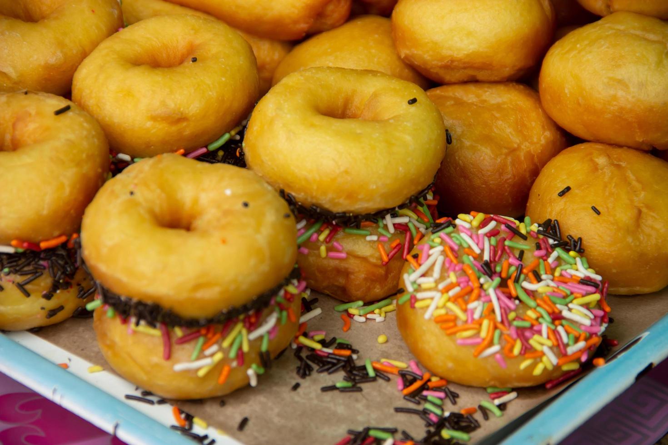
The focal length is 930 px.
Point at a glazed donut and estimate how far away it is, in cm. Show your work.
Pixel: (173, 278)
Edges: (177, 156), (201, 396)
Span in the image = sqrt((201 - 177)**2 + (396 - 156)**2) = 241 px
Physical span ~ 8.8 cm
Distance = focal length * physical span / span in the image = 930 * 8.8 / 241 = 34.0 cm
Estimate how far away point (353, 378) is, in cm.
36.8
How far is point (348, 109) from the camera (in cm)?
40.8
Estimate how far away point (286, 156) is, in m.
0.374
